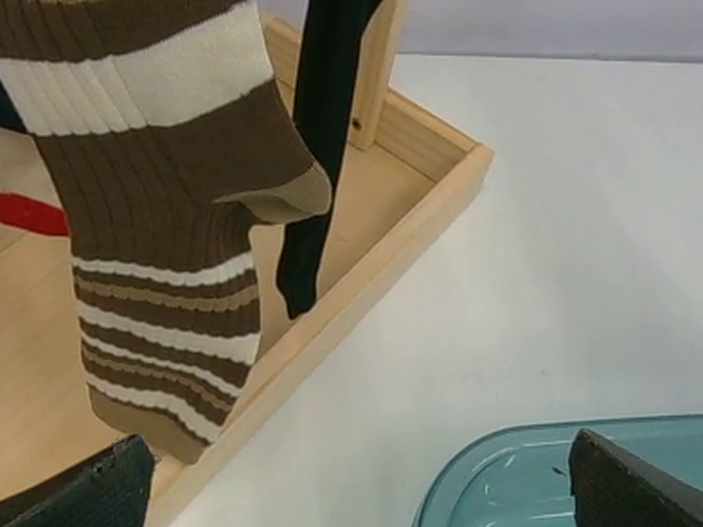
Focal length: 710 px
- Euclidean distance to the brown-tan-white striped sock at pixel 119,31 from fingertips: 0.113m.
